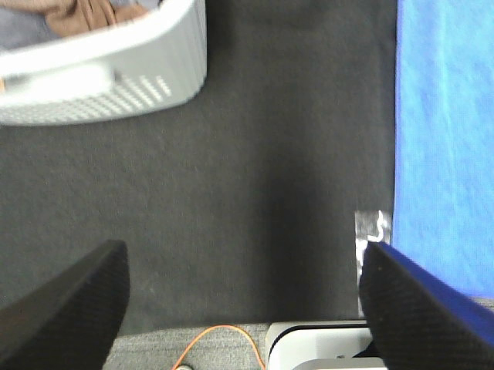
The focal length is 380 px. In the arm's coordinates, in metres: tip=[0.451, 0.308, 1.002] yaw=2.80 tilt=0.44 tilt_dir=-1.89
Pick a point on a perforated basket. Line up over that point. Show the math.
Perforated basket: at (143, 65)
Going straight down, the gripper lands at: (241, 218)
Offset right in the image ≈ -0.069 m
Offset up in the image ≈ 0.110 m
Image right, in the arm's axes = (cos(yaw), sin(yaw)) = (cos(2.80), sin(2.80)) = (-0.942, 0.335)
Image up, in the arm's axes = (-sin(yaw), cos(yaw)) = (-0.335, -0.942)
Move = offset right · image right + offset up · image up = -0.069 · (-0.942, 0.335) + 0.110 · (-0.335, -0.942) = (0.028, -0.127) m
Goal = tip + move = (0.451, 0.308) + (0.028, -0.127) = (0.479, 0.181) m
Distance to move = √(0.028² + (-0.127)²) = 0.130 m
Lined up to begin with (within 0.02 m)? 0.130 ≥ 0.02, so no
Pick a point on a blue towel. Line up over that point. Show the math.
Blue towel: at (443, 223)
Going straight down, the gripper lands at: (241, 218)
Offset right in the image ≈ 0.204 m
Offset up in the image ≈ -0.001 m
Image right, in the arm's axes = (cos(yaw), sin(yaw)) = (cos(2.80), sin(2.80)) = (-0.942, 0.335)
Image up, in the arm's axes = (-sin(yaw), cos(yaw)) = (-0.335, -0.942)
Move = offset right · image right + offset up · image up = 0.204 · (-0.942, 0.335) + (-0.001) · (-0.335, -0.942) = (-0.192, 0.069) m
Goal = tip + move = (0.451, 0.308) + (-0.192, 0.069) = (0.259, 0.377) m
Distance to move = √((-0.192)² + 0.069²) = 0.204 m
Lined up to begin with (within 0.02 m)? 0.204 ≥ 0.02, so no
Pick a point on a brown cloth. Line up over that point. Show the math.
Brown cloth: at (69, 17)
Going straight down, the gripper lands at: (241, 218)
Offset right in the image ≈ -0.162 m
Offset up in the image ≈ 0.186 m
Image right, in the arm's axes = (cos(yaw), sin(yaw)) = (cos(2.80), sin(2.80)) = (-0.942, 0.335)
Image up, in the arm's axes = (-sin(yaw), cos(yaw)) = (-0.335, -0.942)
Move = offset right · image right + offset up · image up = -0.162 · (-0.942, 0.335) + 0.186 · (-0.335, -0.942) = (0.090, -0.229) m
Goal = tip + move = (0.451, 0.308) + (0.090, -0.229) = (0.541, 0.079) m
Distance to move = √(0.090² + (-0.229)²) = 0.246 m
Lined up to begin with (within 0.02 m)? 0.246 ≥ 0.02, so no
